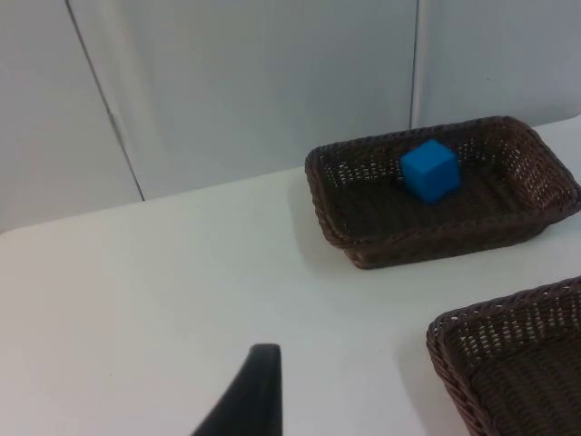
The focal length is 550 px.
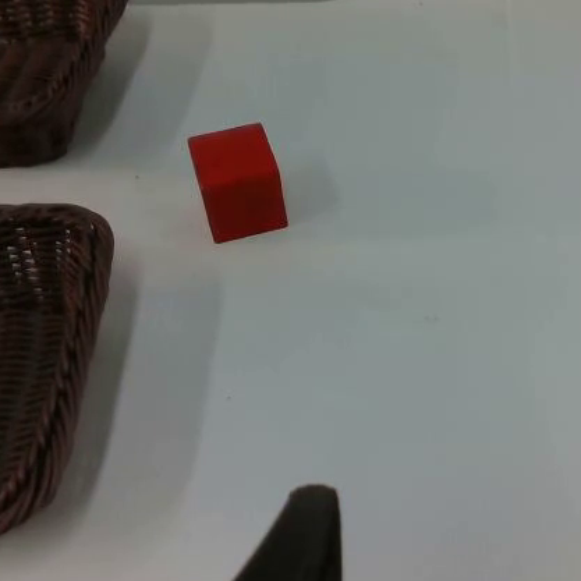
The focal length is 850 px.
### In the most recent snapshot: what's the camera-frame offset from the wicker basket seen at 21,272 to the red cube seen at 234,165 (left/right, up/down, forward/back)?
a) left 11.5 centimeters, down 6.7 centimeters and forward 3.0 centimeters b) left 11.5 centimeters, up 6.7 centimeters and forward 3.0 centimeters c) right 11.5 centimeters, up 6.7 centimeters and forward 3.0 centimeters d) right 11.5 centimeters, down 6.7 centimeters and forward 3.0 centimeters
c

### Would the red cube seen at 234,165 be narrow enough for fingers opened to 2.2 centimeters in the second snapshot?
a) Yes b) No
b

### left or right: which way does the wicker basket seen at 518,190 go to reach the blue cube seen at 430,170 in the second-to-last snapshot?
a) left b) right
a

